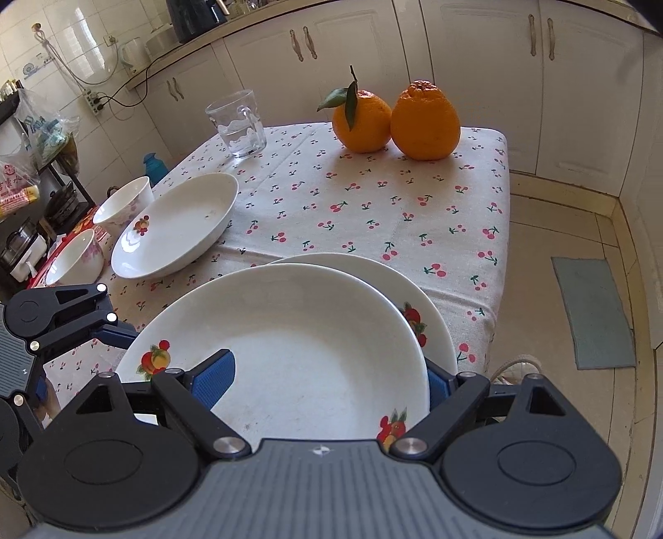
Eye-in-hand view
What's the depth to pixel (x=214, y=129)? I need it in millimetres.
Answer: 1454 millimetres
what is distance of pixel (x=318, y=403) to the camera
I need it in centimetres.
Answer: 15 centimetres
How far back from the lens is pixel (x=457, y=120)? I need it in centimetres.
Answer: 28 centimetres
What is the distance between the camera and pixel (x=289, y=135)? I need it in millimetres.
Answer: 453 millimetres
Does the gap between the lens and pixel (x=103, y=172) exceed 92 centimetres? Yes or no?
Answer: yes
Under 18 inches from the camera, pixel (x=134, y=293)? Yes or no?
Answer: yes
